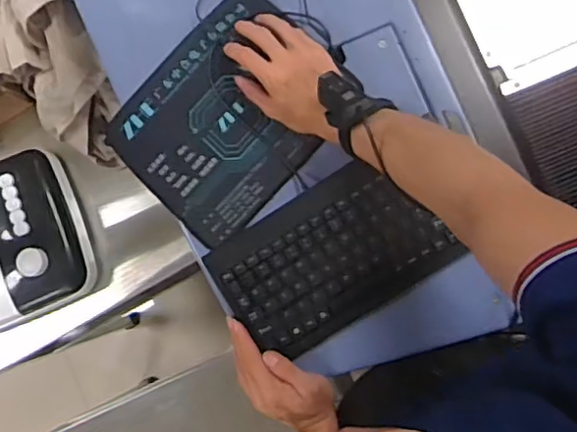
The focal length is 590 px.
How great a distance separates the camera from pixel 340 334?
64.5 centimetres

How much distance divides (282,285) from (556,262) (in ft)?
1.174

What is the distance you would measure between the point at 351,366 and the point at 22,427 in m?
1.846

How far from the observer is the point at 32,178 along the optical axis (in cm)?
95.7

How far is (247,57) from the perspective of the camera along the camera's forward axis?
63.3cm

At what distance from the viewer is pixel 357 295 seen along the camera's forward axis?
2.101ft

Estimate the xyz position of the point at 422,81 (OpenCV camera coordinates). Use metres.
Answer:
(0.149, -0.150, 0.660)

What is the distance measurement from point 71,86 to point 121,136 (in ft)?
0.799

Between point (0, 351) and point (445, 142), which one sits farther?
point (0, 351)

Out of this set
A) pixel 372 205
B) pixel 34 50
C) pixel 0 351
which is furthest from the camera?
pixel 0 351

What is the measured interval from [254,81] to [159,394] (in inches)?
23.00

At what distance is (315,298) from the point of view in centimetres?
64.6

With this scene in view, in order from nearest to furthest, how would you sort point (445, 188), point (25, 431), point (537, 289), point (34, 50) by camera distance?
point (537, 289) → point (445, 188) → point (34, 50) → point (25, 431)

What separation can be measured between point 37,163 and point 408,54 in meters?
0.628

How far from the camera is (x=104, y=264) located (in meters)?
1.005

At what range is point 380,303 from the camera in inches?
25.04

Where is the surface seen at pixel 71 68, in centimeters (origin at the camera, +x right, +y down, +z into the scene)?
(-32.4, -22.0, 88.5)

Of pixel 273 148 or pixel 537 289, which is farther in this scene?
pixel 273 148

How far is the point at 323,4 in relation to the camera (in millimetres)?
685

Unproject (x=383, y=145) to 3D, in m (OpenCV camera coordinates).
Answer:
(0.085, -0.063, 0.532)

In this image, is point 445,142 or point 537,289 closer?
point 537,289

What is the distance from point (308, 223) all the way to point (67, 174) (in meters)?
0.544

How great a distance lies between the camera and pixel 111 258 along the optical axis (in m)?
1.006
